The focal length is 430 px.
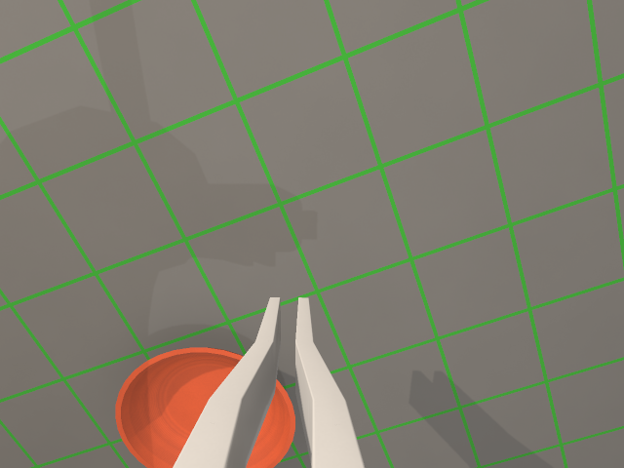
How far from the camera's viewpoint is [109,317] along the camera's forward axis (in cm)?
24.0

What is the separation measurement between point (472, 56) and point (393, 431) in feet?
0.724

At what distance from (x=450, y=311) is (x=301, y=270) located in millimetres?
88

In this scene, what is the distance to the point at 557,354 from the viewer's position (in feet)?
0.828

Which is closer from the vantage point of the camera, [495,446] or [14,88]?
[14,88]

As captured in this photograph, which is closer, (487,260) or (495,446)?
(487,260)

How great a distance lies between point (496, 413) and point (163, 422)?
20.6 centimetres

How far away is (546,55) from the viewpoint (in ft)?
0.639

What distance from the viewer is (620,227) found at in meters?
0.225

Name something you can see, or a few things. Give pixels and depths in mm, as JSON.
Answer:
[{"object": "bowl", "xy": [178, 402], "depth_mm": 256}]

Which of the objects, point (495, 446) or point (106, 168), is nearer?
point (106, 168)

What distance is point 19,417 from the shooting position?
0.264 meters

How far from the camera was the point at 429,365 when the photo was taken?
0.254 meters

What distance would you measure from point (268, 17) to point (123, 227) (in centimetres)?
12.5

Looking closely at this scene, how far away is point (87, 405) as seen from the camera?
10.29 inches

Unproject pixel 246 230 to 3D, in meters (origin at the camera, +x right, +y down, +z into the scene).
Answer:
(-0.034, -0.002, 0.223)

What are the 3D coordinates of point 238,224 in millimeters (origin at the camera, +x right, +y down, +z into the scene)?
(-38, -5, 222)

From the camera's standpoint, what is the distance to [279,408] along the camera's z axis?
24.9cm
